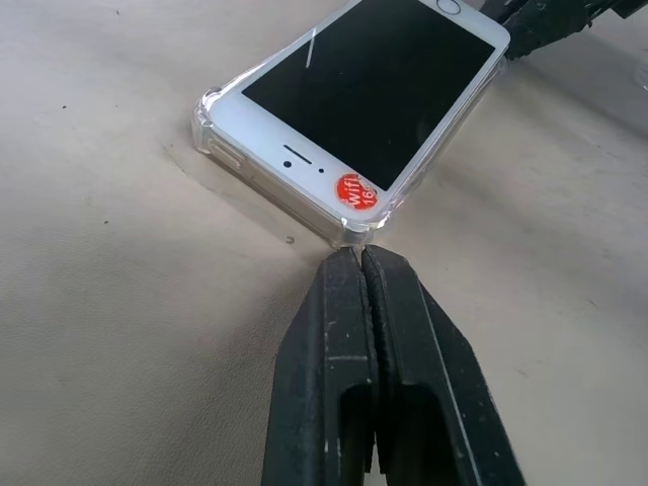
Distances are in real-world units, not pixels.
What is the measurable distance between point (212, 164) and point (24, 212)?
0.151 ft

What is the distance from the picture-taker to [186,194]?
106 mm

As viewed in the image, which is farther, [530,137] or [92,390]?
[530,137]

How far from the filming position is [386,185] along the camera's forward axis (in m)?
0.108

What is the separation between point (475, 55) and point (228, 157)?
9.6 centimetres

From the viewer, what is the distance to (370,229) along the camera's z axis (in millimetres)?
103

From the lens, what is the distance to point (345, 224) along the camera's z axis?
0.330 ft

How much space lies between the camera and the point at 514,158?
0.463ft

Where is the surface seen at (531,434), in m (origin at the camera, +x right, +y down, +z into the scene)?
(0.049, 0.045, 0.093)

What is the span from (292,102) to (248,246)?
1.73 inches

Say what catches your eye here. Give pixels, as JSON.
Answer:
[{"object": "clear plastic phone case", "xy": [210, 110]}]

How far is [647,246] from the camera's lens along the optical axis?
0.134 metres

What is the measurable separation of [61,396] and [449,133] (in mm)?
119

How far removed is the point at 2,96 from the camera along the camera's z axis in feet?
0.346

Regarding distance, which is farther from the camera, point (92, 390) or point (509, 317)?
point (509, 317)

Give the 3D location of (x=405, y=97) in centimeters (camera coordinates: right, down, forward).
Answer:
(2.5, -4.6, 12.4)

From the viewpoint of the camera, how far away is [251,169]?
10.5 cm

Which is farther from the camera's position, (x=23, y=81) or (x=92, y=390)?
(x=23, y=81)
